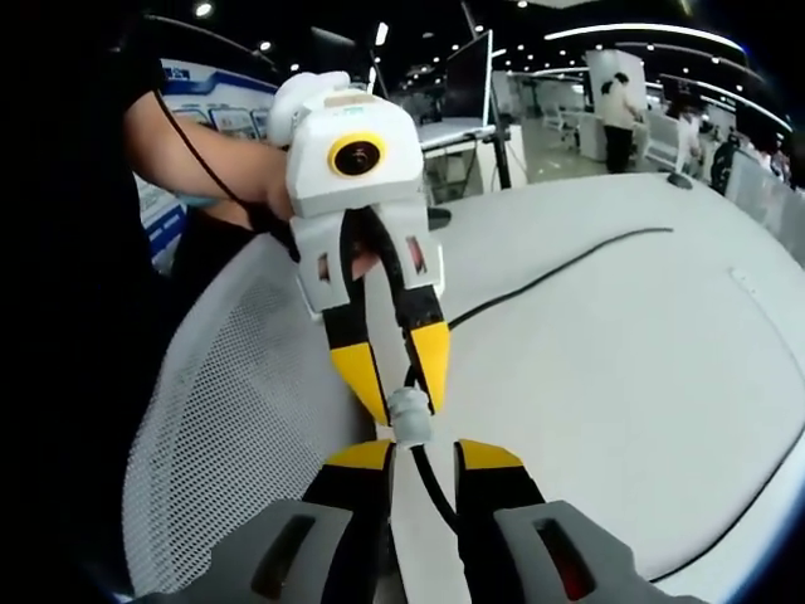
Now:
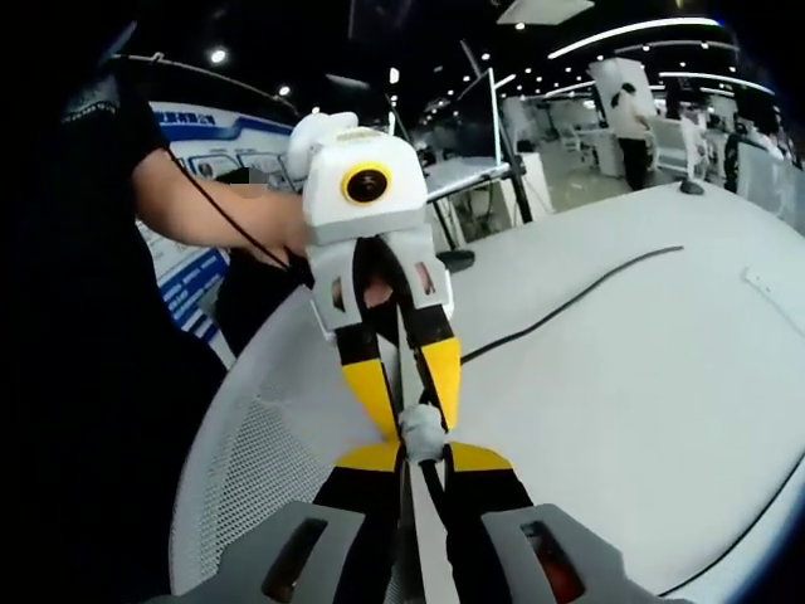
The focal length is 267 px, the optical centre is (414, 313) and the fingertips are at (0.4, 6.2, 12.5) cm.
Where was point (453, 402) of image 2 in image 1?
[441, 386]
